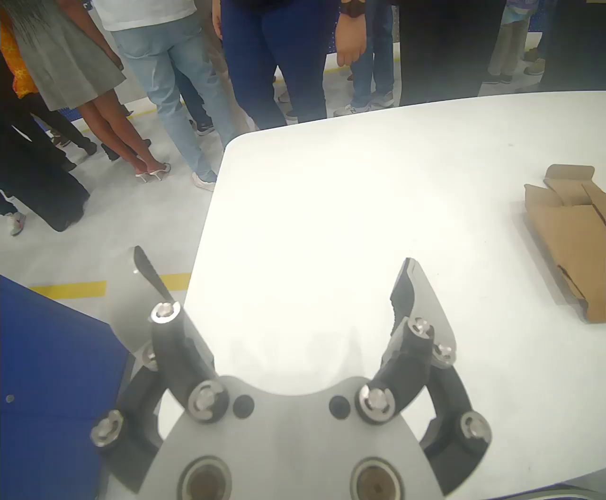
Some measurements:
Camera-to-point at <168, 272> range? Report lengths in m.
1.143 m

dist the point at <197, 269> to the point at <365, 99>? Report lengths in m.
1.853 m

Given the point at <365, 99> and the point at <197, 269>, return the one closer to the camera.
the point at <197, 269>

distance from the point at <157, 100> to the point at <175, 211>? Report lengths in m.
0.609 m

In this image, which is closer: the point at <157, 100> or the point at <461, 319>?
the point at <461, 319>

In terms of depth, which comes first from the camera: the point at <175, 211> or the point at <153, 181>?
the point at <175, 211>

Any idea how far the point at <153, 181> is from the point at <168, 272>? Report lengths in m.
0.906 m

